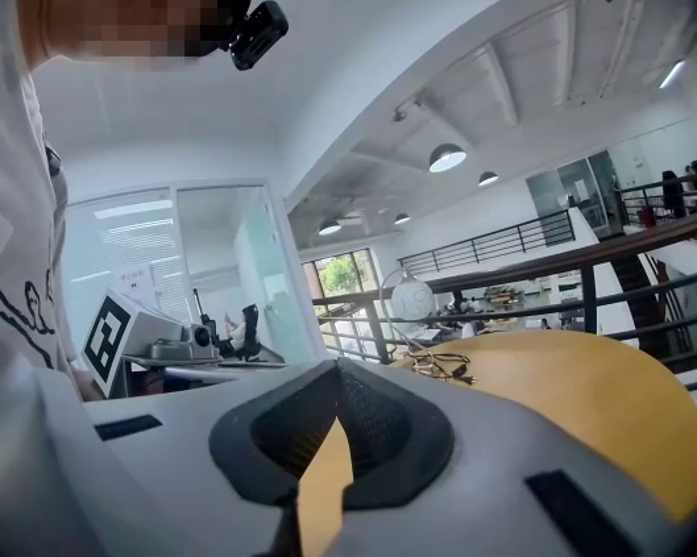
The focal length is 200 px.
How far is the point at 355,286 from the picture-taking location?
5583 mm

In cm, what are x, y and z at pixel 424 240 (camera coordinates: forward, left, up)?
(581.1, -232.5, 113.2)

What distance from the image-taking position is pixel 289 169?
6.263ft

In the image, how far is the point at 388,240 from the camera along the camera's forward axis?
237.71 inches

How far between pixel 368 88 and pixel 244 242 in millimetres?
2396

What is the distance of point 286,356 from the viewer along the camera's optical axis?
2562 millimetres

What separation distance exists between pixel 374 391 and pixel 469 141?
19.502 ft

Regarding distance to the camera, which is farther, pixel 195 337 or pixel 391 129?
pixel 391 129

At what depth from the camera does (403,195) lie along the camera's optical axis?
17.185 ft

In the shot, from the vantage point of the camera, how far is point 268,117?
1944 mm

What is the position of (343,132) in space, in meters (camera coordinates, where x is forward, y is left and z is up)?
(1.260, 0.027, 1.081)

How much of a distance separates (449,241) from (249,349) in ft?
18.283

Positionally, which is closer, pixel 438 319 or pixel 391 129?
pixel 438 319

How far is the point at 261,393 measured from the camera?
0.067 m

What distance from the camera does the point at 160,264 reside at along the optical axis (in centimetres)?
128.2

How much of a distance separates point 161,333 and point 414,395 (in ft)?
0.578

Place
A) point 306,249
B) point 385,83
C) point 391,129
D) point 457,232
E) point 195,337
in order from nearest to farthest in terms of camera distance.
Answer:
point 195,337
point 385,83
point 391,129
point 306,249
point 457,232
